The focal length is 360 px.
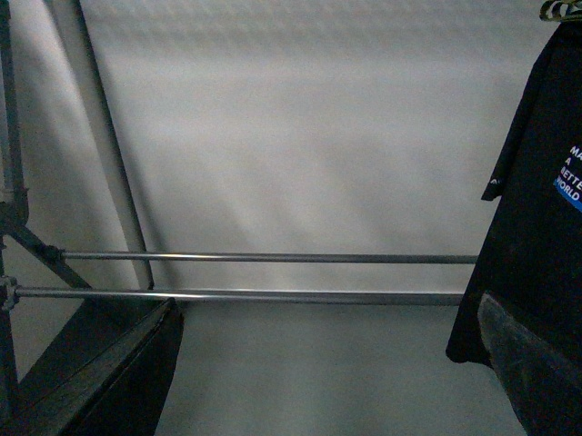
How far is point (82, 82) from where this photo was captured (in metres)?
1.070

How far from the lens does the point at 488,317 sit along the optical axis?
9.5 cm

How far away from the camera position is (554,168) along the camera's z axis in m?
0.612

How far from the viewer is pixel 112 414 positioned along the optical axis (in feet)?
0.224

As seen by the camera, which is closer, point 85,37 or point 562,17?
point 562,17

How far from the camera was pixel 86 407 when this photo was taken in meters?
0.063

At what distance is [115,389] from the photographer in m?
0.069

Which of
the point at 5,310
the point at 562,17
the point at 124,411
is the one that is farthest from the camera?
the point at 5,310

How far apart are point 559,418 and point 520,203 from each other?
29.03 inches

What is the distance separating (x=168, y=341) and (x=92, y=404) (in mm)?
27

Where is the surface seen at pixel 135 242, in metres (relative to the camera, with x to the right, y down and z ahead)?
(-0.602, 0.076, 1.388)

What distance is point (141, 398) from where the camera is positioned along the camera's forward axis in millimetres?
78

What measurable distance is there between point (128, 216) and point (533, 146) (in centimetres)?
125.8

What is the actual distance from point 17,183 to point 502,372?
3.944ft

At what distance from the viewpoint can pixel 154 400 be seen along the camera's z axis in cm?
8.5

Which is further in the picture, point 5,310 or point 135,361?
point 5,310

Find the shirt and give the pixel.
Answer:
[536,236]

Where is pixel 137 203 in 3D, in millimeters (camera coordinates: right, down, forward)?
(-563, -71, 1324)
